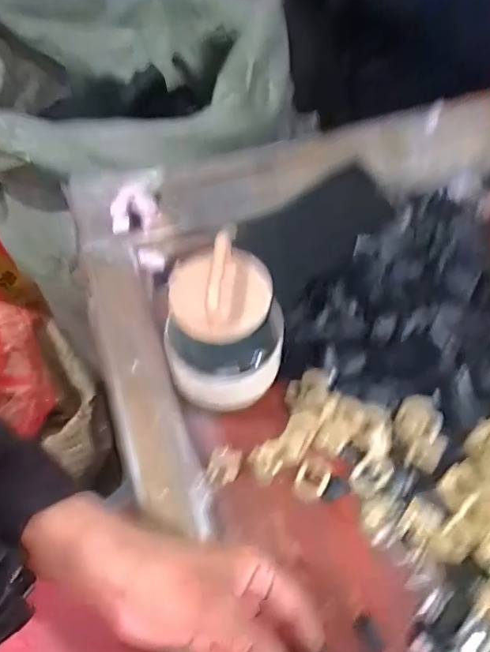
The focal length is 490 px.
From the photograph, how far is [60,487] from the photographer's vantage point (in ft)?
0.845

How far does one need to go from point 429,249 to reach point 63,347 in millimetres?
669

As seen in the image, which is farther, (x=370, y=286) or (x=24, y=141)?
(x=24, y=141)

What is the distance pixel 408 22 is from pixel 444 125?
0.178m

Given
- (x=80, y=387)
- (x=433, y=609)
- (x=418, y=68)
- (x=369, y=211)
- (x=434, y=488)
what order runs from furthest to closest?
(x=80, y=387)
(x=418, y=68)
(x=369, y=211)
(x=434, y=488)
(x=433, y=609)

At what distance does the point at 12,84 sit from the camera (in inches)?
31.00

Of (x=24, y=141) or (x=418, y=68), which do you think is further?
(x=418, y=68)

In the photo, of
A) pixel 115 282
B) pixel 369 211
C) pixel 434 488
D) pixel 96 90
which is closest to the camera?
pixel 434 488

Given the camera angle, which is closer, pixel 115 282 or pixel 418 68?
pixel 115 282

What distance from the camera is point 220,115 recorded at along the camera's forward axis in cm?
55.2

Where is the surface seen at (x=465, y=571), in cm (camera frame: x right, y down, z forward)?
(14.4, 16.2, 29.9)

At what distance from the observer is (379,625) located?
0.291 metres

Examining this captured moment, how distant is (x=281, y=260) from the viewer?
522mm

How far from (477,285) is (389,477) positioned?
172 mm

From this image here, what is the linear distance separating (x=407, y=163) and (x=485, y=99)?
0.087 meters

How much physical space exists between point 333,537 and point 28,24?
807 mm

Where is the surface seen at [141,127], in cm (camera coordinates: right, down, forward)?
(-10.3, -18.7, 53.5)

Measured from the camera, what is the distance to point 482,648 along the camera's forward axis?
275 mm

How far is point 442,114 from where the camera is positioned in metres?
0.486

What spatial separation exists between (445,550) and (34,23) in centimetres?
85.2

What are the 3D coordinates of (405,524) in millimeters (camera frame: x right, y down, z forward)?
(111, 139, 321)

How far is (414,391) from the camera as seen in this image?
1.152 feet

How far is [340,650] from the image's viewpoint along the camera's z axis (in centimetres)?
28.3
